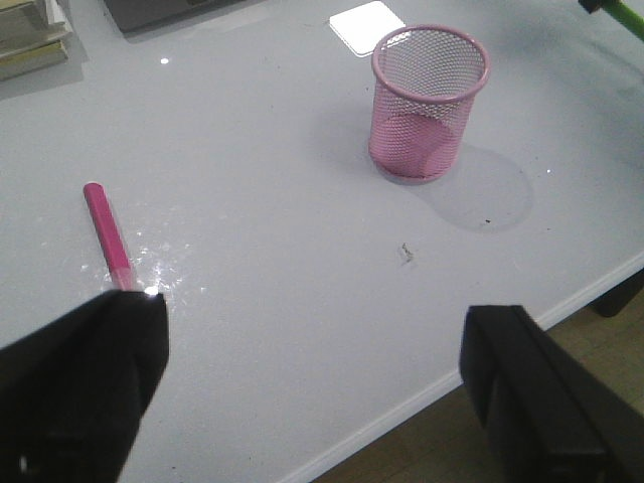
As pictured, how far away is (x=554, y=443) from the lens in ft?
0.232

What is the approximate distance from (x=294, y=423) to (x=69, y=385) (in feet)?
0.891

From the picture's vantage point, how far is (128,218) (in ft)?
1.375

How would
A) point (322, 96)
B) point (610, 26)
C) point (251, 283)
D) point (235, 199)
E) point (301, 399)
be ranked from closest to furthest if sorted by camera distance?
point (301, 399), point (251, 283), point (235, 199), point (322, 96), point (610, 26)

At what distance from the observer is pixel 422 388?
33.7cm

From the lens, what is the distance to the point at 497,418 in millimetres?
89

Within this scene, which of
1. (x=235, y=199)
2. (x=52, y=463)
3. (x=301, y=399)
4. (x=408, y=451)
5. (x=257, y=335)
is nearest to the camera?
(x=52, y=463)

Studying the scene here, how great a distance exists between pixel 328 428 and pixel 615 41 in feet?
1.626

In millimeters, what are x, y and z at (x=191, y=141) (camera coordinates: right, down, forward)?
(-124, -73, 466)

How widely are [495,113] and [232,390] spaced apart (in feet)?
1.135

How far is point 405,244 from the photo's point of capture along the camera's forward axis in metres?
0.400

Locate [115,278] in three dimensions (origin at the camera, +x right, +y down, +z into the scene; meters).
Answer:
(-0.160, 0.045, 0.382)

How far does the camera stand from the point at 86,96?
503 millimetres

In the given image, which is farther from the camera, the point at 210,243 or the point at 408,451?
the point at 408,451

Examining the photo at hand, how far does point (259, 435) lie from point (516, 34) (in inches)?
18.86

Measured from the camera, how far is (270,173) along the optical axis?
44.3 centimetres

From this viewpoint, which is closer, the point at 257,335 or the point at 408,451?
the point at 257,335

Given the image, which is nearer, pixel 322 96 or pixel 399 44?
pixel 399 44

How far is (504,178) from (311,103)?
0.197 metres

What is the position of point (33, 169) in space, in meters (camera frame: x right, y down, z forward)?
(-0.262, -0.045, 0.452)

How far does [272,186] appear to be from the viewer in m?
0.435

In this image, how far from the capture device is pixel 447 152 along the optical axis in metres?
0.413
